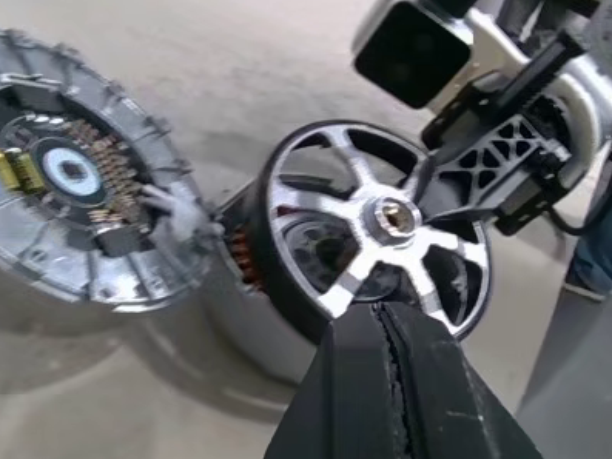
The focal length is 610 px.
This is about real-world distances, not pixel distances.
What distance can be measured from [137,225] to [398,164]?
0.302ft

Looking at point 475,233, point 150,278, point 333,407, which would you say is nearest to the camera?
point 333,407

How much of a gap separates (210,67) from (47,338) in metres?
0.239

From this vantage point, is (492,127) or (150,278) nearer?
(150,278)

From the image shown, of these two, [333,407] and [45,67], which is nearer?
[333,407]

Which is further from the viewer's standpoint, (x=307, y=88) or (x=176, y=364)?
(x=307, y=88)

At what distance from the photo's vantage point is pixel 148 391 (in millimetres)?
174

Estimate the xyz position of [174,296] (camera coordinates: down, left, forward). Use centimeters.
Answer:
(1.7, 3.3, 15.4)

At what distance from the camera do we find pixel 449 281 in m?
0.192

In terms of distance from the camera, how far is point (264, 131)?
334mm

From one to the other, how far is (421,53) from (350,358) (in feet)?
0.673

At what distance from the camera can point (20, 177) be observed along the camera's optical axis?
0.145 meters

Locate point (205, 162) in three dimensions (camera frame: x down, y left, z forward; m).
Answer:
(-0.031, 0.047, 0.287)

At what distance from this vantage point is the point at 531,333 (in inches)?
10.47

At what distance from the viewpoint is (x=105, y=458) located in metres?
0.153

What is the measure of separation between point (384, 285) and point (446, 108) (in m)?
0.114

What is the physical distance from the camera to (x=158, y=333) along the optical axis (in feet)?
0.632

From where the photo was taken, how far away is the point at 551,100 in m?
0.239

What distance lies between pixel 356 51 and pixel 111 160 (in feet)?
0.437

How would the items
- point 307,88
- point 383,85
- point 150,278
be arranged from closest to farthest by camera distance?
point 150,278
point 383,85
point 307,88

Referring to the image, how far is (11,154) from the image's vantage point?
0.147 m

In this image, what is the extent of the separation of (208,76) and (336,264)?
0.223m

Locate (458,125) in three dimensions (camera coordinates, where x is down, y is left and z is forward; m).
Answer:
(-0.042, -0.062, 0.248)
